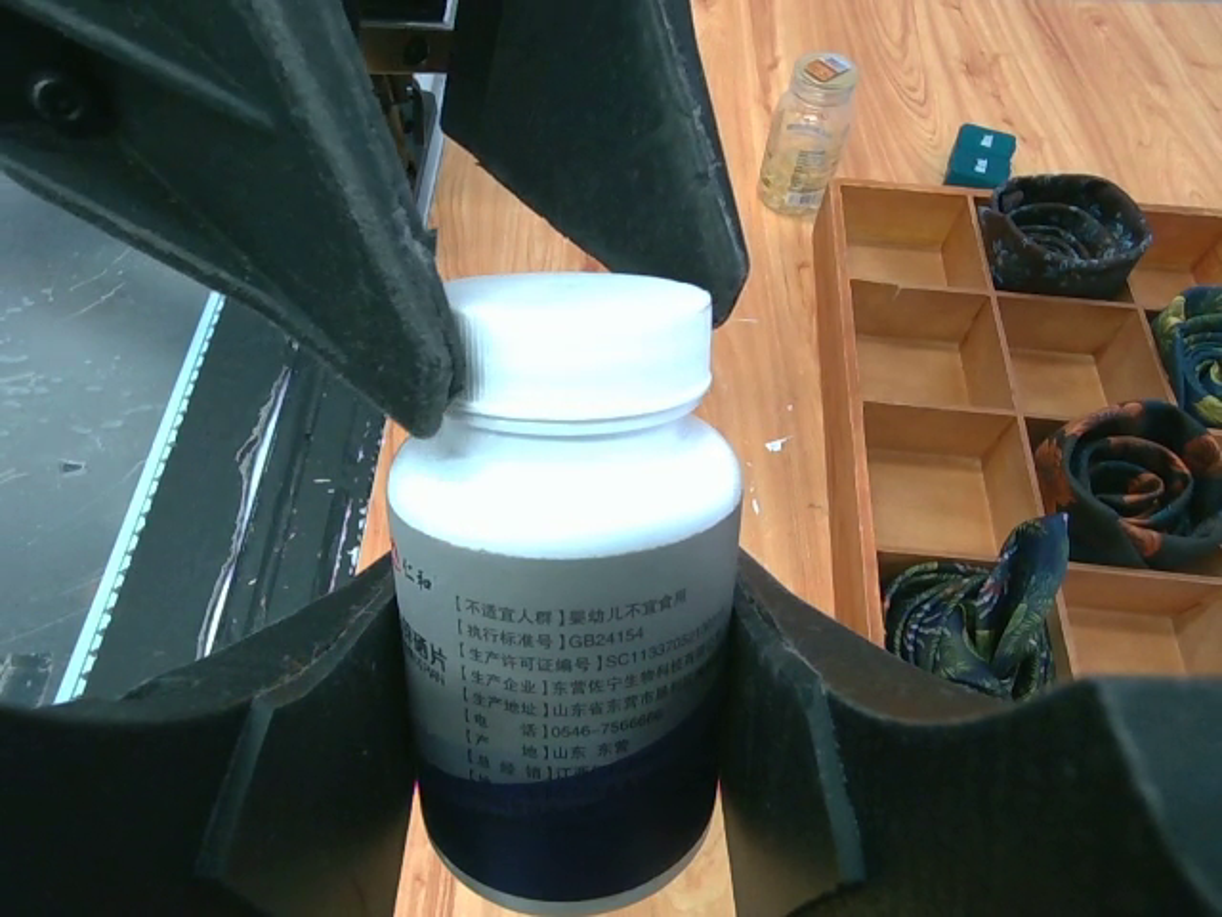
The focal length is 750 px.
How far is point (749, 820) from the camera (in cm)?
9.7
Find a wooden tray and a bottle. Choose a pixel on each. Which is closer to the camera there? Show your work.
Wooden tray: pixel (951, 373), depth ~ 45.0 cm
Bottle: pixel (566, 514), depth ~ 8.6 cm
Comparison: 8.6 < 45.0
Closer to the camera: bottle
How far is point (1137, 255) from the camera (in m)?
0.41
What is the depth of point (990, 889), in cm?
4.4
